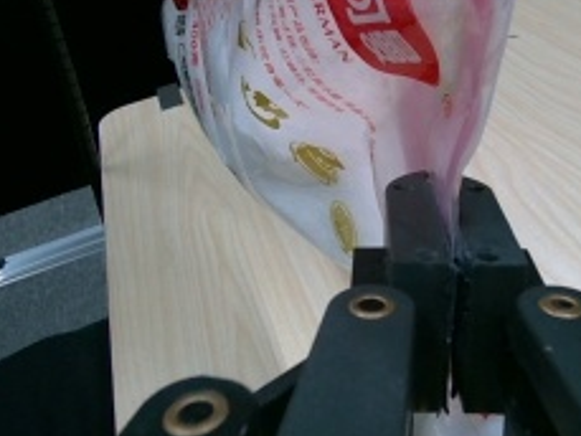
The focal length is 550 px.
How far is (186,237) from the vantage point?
1.248ft

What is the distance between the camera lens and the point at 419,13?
9.5 centimetres

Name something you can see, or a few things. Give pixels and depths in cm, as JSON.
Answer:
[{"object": "bag", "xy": [331, 44], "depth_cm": 13.1}]

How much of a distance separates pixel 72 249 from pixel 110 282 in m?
1.123

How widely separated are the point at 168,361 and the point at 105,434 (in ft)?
0.343

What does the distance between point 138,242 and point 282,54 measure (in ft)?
0.868

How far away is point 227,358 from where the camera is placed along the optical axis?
11.73 inches

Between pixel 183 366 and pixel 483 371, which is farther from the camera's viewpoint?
pixel 183 366

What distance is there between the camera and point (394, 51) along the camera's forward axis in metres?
0.111

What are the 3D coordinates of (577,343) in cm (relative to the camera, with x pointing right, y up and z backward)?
(3.3, -1.5, -6.0)

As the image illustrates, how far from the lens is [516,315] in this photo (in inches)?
2.70

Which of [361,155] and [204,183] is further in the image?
[204,183]

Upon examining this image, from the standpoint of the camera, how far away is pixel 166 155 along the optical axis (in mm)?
466

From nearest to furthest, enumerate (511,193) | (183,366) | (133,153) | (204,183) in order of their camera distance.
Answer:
1. (183,366)
2. (511,193)
3. (204,183)
4. (133,153)

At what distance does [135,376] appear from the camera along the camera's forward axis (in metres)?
0.307

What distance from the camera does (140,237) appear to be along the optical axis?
15.47 inches

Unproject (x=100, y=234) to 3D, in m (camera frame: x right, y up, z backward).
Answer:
(-0.450, -0.037, -1.432)

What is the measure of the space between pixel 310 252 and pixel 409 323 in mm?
273
